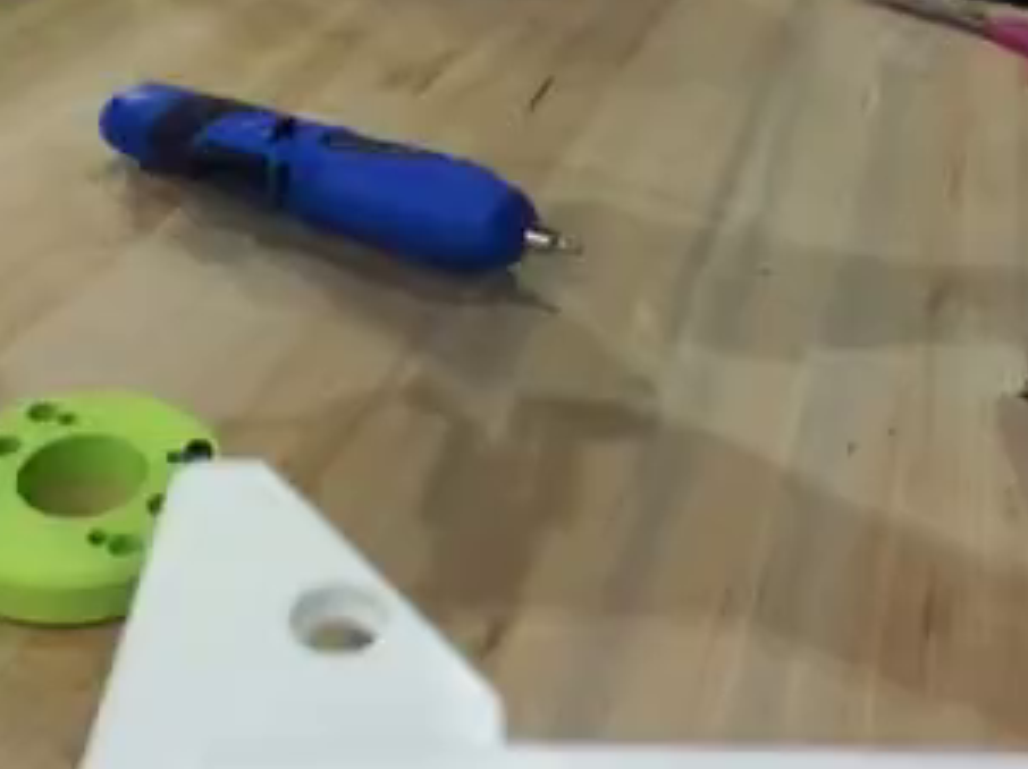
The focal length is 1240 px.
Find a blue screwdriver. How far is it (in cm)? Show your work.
Pixel: (406, 199)
Endpoints: (103, 109), (573, 250)
Apparent size = sqrt((573 - 103)^2 + (250 - 109)^2) = 491 px
Actual size: about 22.0 cm
Depth = focal length * actual size / apparent size = 1240 * 22.0 / 491 = 55.6 cm
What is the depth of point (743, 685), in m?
0.359
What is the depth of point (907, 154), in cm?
67.0
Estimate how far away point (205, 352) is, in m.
0.465
